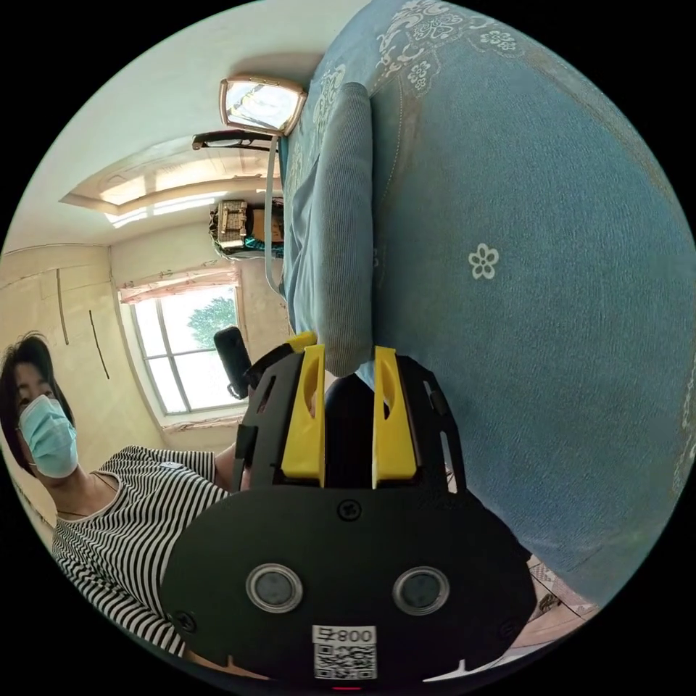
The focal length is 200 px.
Input: Please tell me the depth of the spot at <190, 293> as seen from the camera. In m, please.
Output: approximately 3.09 m
Input: the depth at the spot at <185, 338>? In m, please.
Output: approximately 3.41 m
Input: How far off is the spot at <243, 301> from whoever took this picture? In m, please.
Output: approximately 3.46 m
Input: Of the spot at <230, 275> and the spot at <236, 412>, which has the smaller depth?
Output: the spot at <230, 275>
Input: How much distance separates the camera from the spot at <257, 263>? In m, please.
Output: approximately 3.29 m
Input: Tell me the distance from the viewpoint to the spot at <259, 330>. In m, please.
Output: approximately 3.82 m
